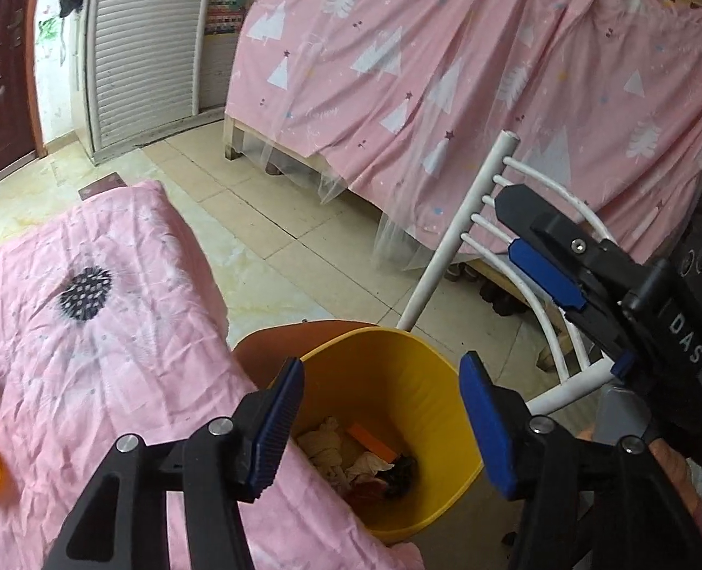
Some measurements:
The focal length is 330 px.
- Please tell me the depth of the point at (497, 447) as seen from the camera. I need it in cm.
- 7.2 centimeters
- Distance of the point at (354, 407) from the lens in cm?
- 48.8 centimeters
- how far away is the point at (372, 558) from the camera in this shot
I need it in cm.
- 13.5 centimeters
- How much farther from the viewer is the point at (225, 142) than the point at (216, 257) in cm?
- 40.0 centimeters
- how far away is the point at (641, 237) from the camera in this shot
I need it in cm.
- 80.9 centimeters
- Estimate the camera's range to the point at (455, 188). I need it in cm.
- 111.4 centimeters
